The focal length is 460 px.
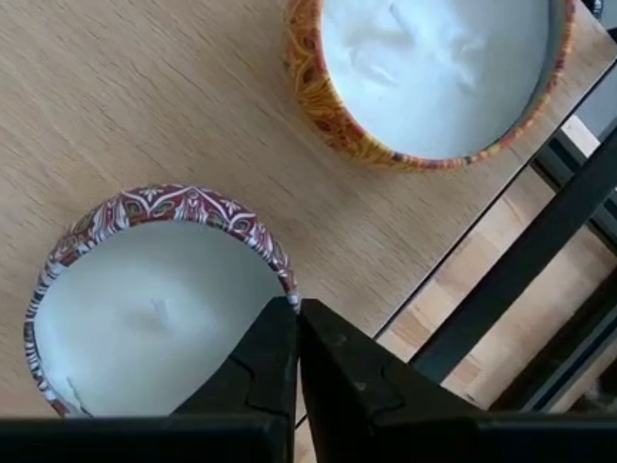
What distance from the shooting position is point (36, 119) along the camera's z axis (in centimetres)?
11.3

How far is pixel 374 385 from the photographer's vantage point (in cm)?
6.6

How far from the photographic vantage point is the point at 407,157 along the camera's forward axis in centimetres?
10.1

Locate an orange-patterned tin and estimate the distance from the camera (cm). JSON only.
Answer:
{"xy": [437, 65], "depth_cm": 10.9}

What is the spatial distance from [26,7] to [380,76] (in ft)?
0.290

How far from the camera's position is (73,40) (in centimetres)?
11.2

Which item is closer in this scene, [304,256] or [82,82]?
[82,82]

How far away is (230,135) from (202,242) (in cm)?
3.8

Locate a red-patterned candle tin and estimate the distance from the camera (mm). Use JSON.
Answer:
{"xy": [156, 315], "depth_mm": 104}

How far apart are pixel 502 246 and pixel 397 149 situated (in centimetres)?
25.2

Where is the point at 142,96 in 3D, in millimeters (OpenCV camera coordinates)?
(-44, -36, 118)

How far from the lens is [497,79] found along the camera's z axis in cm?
11.1

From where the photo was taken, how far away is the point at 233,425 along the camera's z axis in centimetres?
3.3

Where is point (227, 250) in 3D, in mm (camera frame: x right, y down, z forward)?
(-18, 4, 101)

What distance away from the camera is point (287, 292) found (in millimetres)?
101

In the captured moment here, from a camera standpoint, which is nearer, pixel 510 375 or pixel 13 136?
pixel 13 136

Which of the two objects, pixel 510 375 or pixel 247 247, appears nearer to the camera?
pixel 247 247

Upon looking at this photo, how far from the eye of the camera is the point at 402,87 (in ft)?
0.350

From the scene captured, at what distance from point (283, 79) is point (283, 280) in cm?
5.8
